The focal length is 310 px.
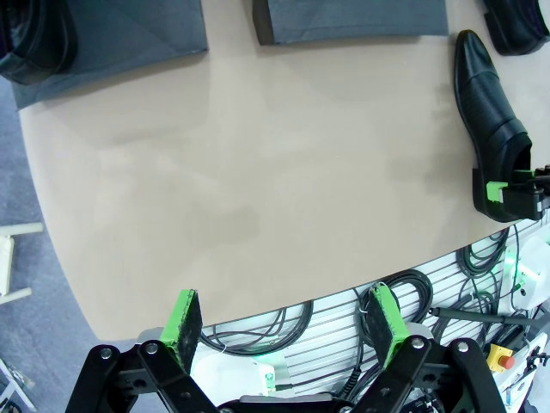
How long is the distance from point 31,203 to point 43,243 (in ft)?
0.651

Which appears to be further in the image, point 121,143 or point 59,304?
point 59,304

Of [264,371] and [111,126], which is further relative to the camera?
[264,371]

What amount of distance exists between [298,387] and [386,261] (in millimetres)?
393

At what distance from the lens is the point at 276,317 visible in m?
0.553

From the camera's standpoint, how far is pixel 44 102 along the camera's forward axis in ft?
0.948

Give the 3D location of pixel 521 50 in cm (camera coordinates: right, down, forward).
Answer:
(37.6, -24.0, 31.7)

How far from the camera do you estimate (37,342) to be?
1250mm

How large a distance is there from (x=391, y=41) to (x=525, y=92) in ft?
0.959

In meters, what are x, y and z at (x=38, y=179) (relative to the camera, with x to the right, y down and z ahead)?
(-0.294, -0.036, 0.309)

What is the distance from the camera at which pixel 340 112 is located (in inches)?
13.73

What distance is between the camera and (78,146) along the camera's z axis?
310 millimetres

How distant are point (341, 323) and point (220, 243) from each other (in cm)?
35.2

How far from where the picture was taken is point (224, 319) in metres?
0.387

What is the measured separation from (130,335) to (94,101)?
1.008ft

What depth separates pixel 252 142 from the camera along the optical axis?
1.122 feet

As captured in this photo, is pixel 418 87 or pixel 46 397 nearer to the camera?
pixel 418 87

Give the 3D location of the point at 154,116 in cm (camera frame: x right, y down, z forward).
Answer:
(-13.3, -10.2, 31.9)

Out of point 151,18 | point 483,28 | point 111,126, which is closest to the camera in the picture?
point 151,18

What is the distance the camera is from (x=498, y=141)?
0.316m

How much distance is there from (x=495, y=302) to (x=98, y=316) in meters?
0.890

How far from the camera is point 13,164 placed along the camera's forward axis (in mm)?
1030

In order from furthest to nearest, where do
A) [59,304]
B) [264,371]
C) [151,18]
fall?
[59,304] → [264,371] → [151,18]
